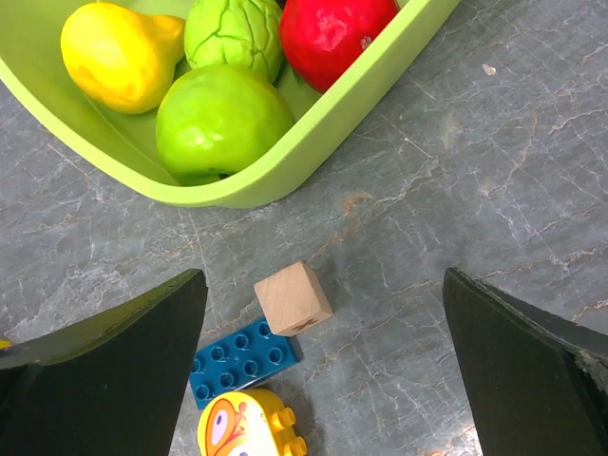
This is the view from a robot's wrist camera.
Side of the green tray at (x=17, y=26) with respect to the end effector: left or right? left
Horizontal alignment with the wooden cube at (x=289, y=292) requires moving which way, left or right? left
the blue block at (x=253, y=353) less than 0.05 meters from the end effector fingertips No
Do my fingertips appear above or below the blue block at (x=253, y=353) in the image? Above
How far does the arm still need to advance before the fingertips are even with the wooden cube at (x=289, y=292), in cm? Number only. 3.2
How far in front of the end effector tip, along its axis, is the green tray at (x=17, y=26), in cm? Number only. 21.1
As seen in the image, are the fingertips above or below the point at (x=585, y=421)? Above
